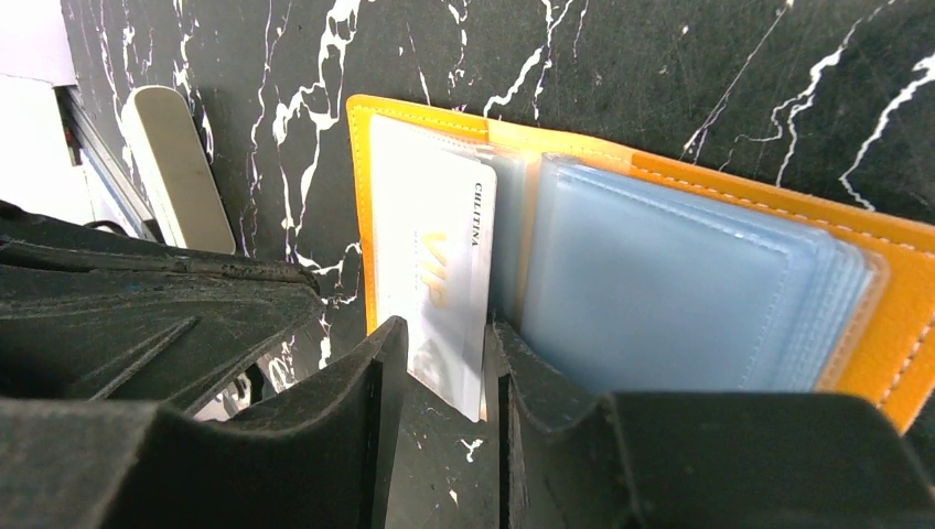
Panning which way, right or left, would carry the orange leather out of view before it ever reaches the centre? left
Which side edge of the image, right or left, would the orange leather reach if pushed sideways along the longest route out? left
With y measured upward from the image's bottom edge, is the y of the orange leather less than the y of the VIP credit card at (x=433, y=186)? yes
